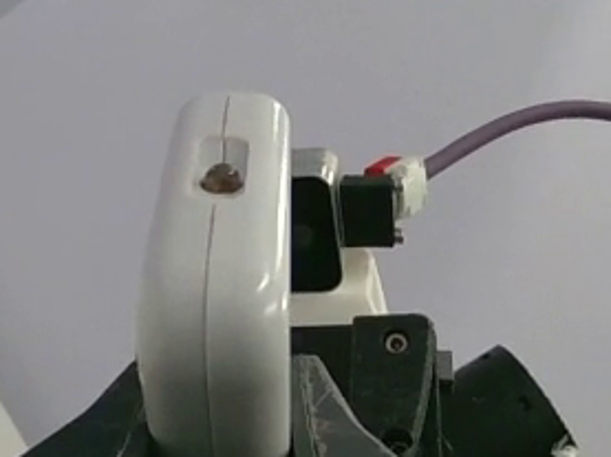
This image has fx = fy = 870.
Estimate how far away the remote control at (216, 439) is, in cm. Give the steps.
Physical span: about 1.5 cm
Edges: (153, 439), (290, 439)
Apparent span = 290 - 153 = 137 px
Depth = focal length * physical span / apparent span = 870 * 1.5 / 137 = 9.5 cm
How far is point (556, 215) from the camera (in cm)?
82.0
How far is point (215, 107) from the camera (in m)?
0.116
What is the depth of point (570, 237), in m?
0.816
